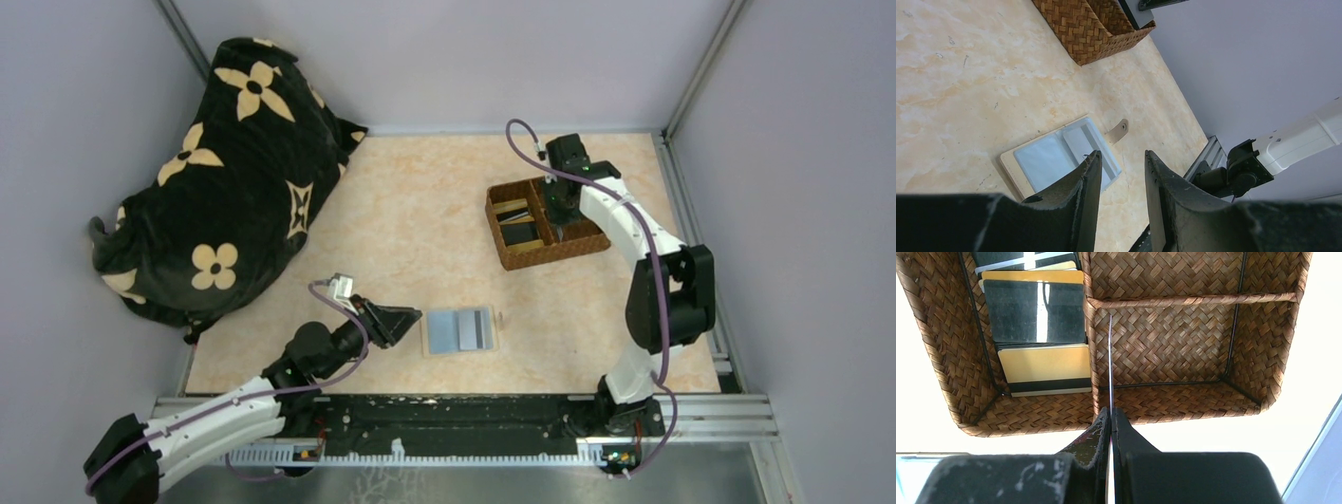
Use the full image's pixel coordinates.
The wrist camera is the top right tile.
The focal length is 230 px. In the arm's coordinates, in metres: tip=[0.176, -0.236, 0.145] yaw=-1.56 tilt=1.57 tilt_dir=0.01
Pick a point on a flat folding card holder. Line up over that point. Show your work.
Flat folding card holder: at (1043, 162)
Going straight down, the gripper lands at: (1028, 207)
Offset right in the picture: about 0.000 m
Offset up in the picture: about 0.047 m
Picture right, in the arm's axes = (cos(yaw), sin(yaw)) = (cos(-1.56), sin(-1.56)) = (0.011, -1.000)
Picture up, in the arm's axes = (-sin(yaw), cos(yaw)) = (1.000, 0.011)
Move = offset right * picture right + offset up * picture up = 0.000 * (0.011, -1.000) + 0.047 * (1.000, 0.011) = (0.047, 0.001) m
New position = tip + move = (0.176, -0.236) + (0.047, 0.001) = (0.223, -0.235) m
Distance to move = sqrt(0.047^2 + 0.001^2) = 0.047 m
Lined up before moving (within 0.02 m)? 0.047 >= 0.02, so no
